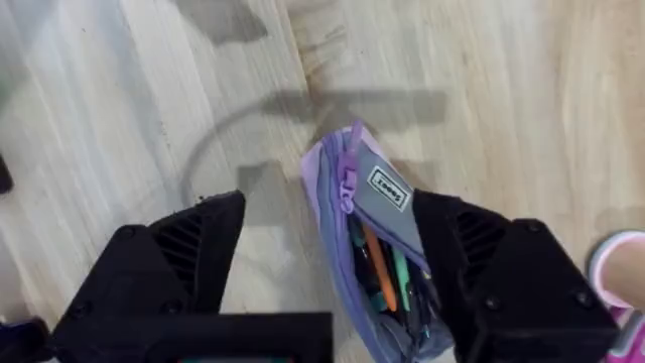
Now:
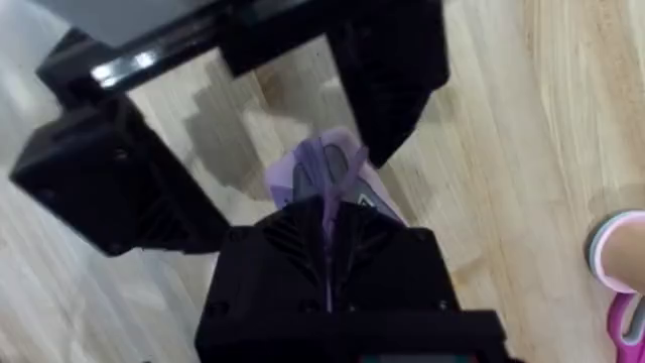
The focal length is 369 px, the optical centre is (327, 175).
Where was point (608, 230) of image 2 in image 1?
[610, 246]
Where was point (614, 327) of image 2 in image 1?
hidden
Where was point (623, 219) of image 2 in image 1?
[625, 238]
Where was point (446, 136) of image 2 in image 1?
[471, 142]
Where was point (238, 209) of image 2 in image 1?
[269, 187]
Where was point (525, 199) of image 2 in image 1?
[536, 209]
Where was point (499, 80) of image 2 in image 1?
[525, 95]
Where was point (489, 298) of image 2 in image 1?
hidden
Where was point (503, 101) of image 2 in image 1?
[527, 115]
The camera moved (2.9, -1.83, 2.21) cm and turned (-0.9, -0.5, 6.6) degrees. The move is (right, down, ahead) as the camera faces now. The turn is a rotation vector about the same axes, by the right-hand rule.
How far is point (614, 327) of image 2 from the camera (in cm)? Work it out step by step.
Same point in image 1: hidden, so can't triangulate
Depth ~ 36.5 cm
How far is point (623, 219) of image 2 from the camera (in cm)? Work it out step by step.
Same point in image 1: (625, 238)
Lens distortion: small
Corrected for the turn = (625, 238) rotated by (0.9, 0.5, -6.6) degrees = (635, 197)
Disparity in y = 197 - 219 = -22 px
Pixels from centre = 197 - 175 = 22 px
Depth = (focal length * move down - pixels from centre * move ahead) / disparity = (369 * (-1.83) - 22 * 2.21) / (-22) = (-675.27 - 48.62) / (-22) = -723.89 / (-22) = 32.9 cm
